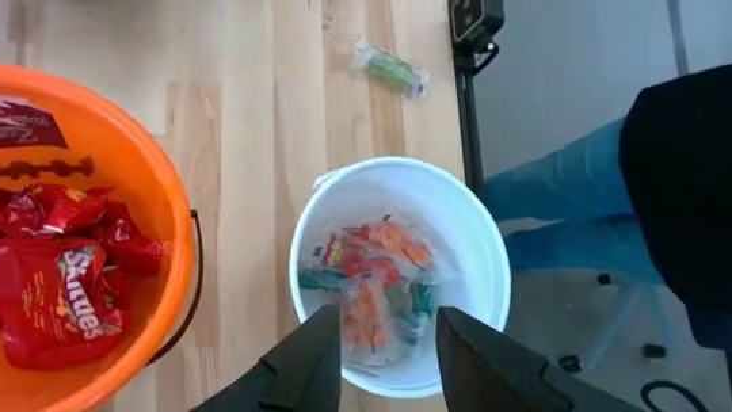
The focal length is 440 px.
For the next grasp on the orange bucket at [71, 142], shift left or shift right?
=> Left.
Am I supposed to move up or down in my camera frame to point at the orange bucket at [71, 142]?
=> Up.
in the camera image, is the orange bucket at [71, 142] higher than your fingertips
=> Yes.
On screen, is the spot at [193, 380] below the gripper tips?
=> Yes.
